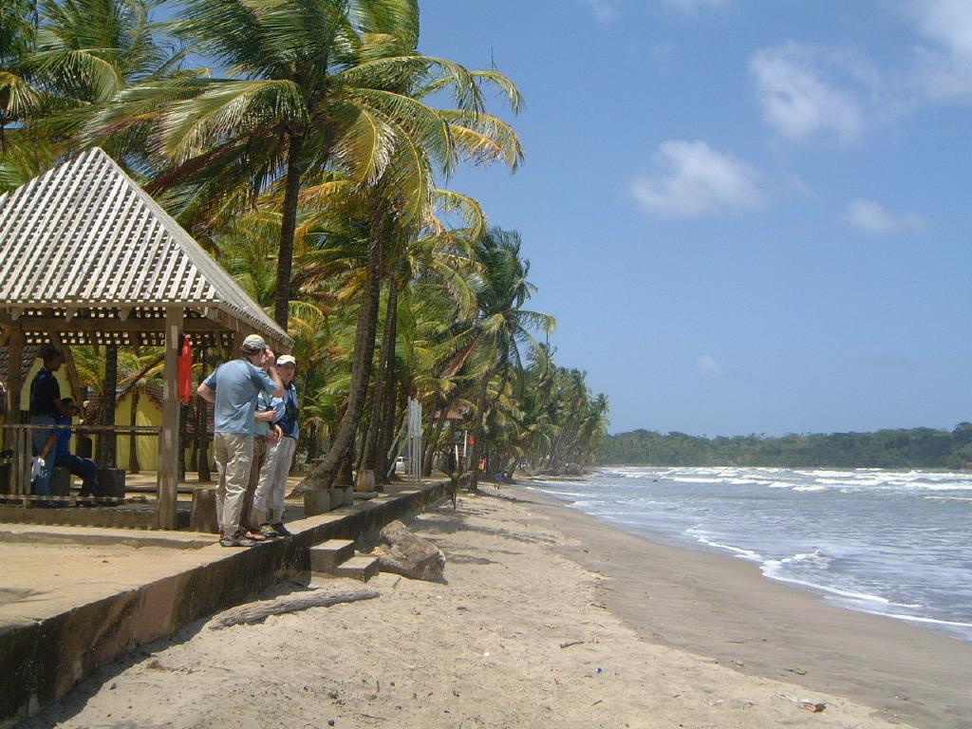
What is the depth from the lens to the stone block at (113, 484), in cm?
996.9
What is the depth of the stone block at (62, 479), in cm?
935.2
